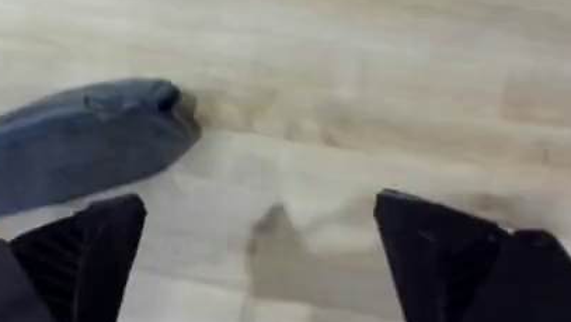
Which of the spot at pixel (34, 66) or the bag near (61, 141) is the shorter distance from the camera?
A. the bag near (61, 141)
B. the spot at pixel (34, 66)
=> A.
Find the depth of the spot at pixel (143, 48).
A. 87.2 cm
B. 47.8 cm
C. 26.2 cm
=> B.
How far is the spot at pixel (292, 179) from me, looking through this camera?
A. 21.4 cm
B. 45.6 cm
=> B.
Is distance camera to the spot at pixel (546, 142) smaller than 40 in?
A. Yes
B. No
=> A.
